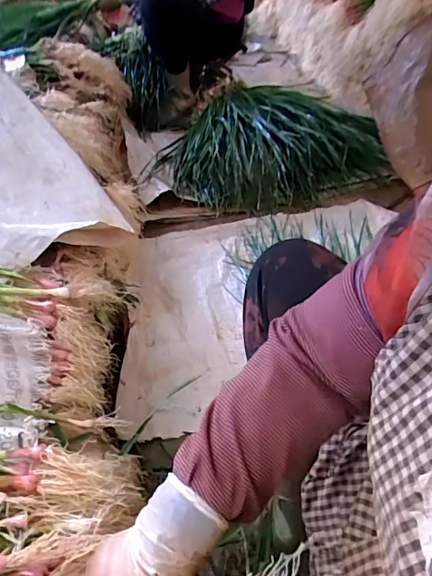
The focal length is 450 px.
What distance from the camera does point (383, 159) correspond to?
1.19m

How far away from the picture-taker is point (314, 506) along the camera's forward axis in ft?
1.47

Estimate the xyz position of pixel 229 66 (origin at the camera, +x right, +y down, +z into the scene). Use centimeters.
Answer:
(5.1, -80.7, 163.4)

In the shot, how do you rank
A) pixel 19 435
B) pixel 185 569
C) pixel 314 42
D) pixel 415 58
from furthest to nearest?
pixel 314 42 > pixel 415 58 > pixel 19 435 > pixel 185 569

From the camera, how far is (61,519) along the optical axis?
0.41 meters

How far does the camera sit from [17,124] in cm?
79.6

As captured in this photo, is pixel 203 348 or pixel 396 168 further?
pixel 396 168

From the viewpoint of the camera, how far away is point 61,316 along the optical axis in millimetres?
617

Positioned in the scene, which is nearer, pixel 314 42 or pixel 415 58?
pixel 415 58

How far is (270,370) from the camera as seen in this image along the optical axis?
1.135ft

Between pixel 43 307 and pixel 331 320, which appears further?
pixel 43 307

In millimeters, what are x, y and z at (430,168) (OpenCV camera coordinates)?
(528, -295, 1105)

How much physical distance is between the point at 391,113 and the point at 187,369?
0.82m

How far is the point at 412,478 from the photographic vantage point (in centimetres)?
22.9

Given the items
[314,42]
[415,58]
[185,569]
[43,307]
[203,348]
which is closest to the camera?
[185,569]

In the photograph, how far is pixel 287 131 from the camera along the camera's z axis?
3.557ft

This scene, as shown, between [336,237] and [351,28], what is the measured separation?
0.76m

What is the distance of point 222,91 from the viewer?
1.35m

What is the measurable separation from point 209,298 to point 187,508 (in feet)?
2.26

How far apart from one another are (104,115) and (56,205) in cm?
50.0

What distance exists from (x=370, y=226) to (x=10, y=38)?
1073mm

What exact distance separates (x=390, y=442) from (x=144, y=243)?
0.91 meters

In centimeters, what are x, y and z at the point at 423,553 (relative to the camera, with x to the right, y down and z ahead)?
(10.3, 13.2, 22.2)
